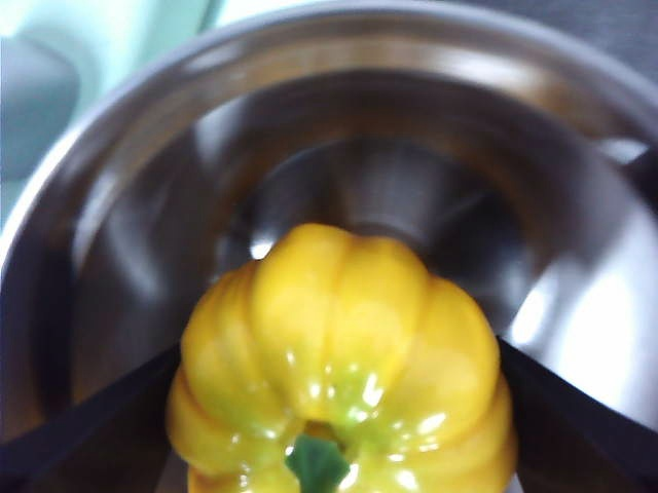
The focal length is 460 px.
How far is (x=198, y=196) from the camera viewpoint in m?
0.13

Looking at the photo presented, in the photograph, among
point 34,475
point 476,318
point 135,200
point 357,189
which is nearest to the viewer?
point 34,475

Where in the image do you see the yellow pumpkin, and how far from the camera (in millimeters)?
(339, 359), 79 millimeters

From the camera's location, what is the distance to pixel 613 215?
0.395 ft

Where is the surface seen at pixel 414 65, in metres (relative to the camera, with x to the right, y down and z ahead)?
(0.019, -0.044, 0.112)

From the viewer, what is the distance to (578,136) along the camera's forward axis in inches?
4.49

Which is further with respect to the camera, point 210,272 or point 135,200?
point 210,272

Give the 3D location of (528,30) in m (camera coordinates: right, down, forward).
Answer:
(0.043, -0.048, 0.104)

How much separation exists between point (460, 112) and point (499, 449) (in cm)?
7.9

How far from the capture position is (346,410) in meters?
0.08

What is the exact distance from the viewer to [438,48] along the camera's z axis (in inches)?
4.29

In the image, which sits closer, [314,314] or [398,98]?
[314,314]

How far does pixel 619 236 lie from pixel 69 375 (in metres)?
0.14

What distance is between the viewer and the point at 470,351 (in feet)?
0.28

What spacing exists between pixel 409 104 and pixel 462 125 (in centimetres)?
1.5

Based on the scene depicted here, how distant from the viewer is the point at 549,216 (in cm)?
13.1

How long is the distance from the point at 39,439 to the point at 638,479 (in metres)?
0.09

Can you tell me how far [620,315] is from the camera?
0.13 meters
